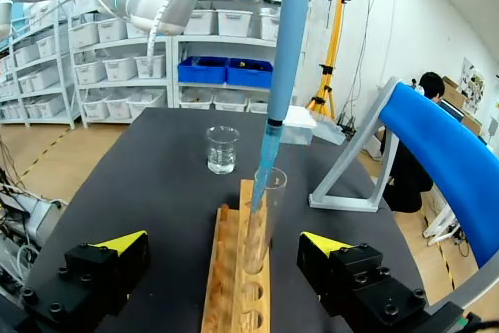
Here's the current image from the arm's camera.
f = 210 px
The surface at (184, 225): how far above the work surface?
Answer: 0.0 inches
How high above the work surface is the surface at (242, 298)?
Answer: 3.4 inches
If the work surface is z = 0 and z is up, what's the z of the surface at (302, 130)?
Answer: 1.6 inches
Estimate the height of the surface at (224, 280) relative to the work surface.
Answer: 0.7 inches
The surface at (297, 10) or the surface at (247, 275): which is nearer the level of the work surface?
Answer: the surface at (247, 275)
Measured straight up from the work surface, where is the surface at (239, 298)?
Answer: 3.4 inches
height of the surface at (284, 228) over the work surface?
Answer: 0.0 inches
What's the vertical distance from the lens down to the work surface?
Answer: 11.4 inches
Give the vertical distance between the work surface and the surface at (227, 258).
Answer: 0.6 inches
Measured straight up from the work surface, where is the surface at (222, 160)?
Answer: 1.4 inches
